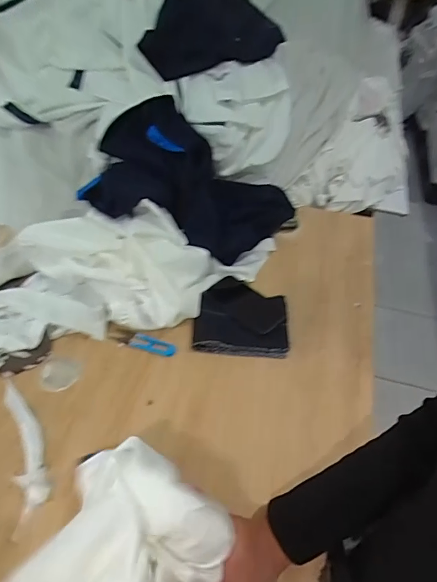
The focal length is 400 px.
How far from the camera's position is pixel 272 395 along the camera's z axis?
645mm

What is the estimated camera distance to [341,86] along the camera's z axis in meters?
1.067

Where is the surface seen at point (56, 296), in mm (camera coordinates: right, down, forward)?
(-284, 9, 703)

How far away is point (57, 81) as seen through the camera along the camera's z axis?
80.5 cm

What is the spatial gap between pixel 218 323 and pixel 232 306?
5.7cm

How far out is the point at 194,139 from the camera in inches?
31.53

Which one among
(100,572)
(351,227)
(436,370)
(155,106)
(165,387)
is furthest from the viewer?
(436,370)

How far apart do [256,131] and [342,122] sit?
297 millimetres

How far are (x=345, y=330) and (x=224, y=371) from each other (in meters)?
0.244

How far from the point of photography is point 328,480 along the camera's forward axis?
0.503 m

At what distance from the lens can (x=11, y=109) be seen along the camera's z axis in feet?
2.463

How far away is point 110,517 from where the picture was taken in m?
0.408

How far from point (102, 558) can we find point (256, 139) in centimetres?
79.4

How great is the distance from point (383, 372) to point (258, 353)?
1237 mm

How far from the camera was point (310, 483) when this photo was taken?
512mm

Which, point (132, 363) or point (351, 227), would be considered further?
point (351, 227)

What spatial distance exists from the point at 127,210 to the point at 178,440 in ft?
1.422

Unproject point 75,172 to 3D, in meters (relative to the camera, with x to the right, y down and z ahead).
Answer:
(-0.284, -0.236, 0.799)

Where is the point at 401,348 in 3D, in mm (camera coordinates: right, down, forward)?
(804, 253, 1763)

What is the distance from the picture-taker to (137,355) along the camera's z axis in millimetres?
685

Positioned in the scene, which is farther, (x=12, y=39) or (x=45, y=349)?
(x=12, y=39)

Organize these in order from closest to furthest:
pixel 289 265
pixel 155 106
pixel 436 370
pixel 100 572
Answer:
1. pixel 100 572
2. pixel 155 106
3. pixel 289 265
4. pixel 436 370
